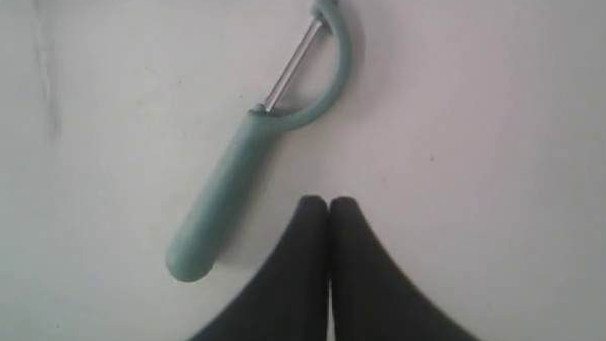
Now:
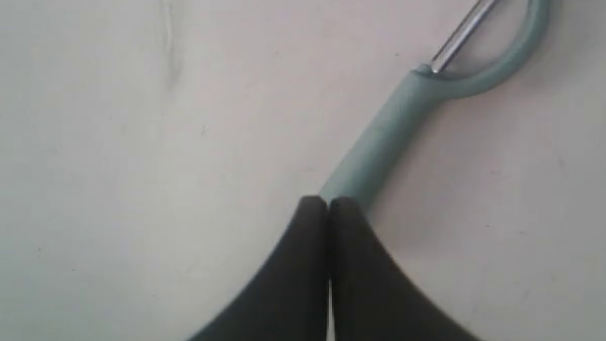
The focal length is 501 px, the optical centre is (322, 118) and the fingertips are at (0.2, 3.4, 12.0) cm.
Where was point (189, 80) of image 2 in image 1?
[69, 129]
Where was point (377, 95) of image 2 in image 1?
[225, 132]
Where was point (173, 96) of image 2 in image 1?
[56, 144]
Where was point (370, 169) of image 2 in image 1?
[222, 198]
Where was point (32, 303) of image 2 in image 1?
out of view
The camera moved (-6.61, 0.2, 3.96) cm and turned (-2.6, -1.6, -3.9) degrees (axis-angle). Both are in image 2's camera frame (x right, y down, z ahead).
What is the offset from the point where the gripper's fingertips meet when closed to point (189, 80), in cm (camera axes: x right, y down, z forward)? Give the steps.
Same point in image 1: (69, 129)
Lens distortion: small
Without the rotation = (69, 129) rotated by (2.6, 1.6, 3.9) degrees = (87, 90)
Disparity in x = 87 - 189 = -102 px
Pixels from centre = 87 - 322 = -235 px
Depth = (focal length * move right - pixels from centre * move ahead) / disparity = (501 * (-6.61) - (-235) * 3.96) / (-102) = (-3311.61 - (-930.6)) / (-102) = -2381.01 / (-102) = 23.3 cm
Right of the camera = (x - centre x) * depth / focal length = (189 - 322) * 23.3 / 501 = -6.2 cm
Down from the camera = (y - centre y) * depth / focal length = (80 - 118) * 23.3 / 501 = -1.8 cm
From the fingertips = (right, down, depth) - fingertips = (-6.2, -1.8, 23.3) - (0.2, 3.4, 12.0) = (-6.4, -5.2, 11.3) cm
Between the fingers? no
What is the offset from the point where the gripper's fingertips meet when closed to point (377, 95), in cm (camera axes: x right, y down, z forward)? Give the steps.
Same point in image 1: (225, 132)
Lens distortion: small
Without the rotation = (225, 132) rotated by (2.6, 1.6, 3.9) degrees = (239, 103)
Disparity in x = 239 - 377 = -138 px
Pixels from centre = 239 - 322 = -83 px
Depth = (focal length * move right - pixels from centre * move ahead) / disparity = (501 * (-6.61) - (-83) * 3.96) / (-138) = (-3311.61 - (-328.68)) / (-138) = -2982.93 / (-138) = 21.6 cm
Right of the camera = (x - centre x) * depth / focal length = (377 - 322) * 21.6 / 501 = 2.4 cm
Down from the camera = (y - centre y) * depth / focal length = (95 - 118) * 21.6 / 501 = -1.0 cm
From the fingertips = (right, down, depth) - fingertips = (2.4, -1.0, 21.6) - (0.2, 3.4, 12.0) = (2.2, -4.4, 9.6) cm
Between the fingers? no
